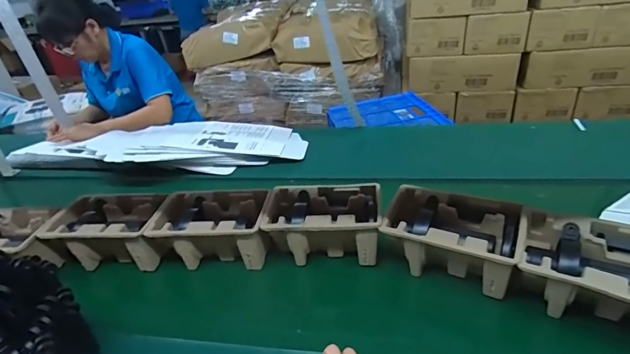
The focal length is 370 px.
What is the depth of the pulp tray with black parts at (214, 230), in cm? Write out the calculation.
Opposite edges: (143, 234), (267, 234)
True size: about 25.7 cm
Apparent size = 267 - 143 = 124 px
Depth = focal length * true size / apparent size = 370 * 25.7 / 124 = 76.7 cm
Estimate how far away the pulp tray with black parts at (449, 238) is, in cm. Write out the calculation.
Opposite edges: (384, 219), (520, 257)
True size: about 25.3 cm
Apparent size = sqrt((520 - 384)^2 + (257 - 219)^2) = 141 px
Depth = focal length * true size / apparent size = 370 * 25.3 / 141 = 66.4 cm
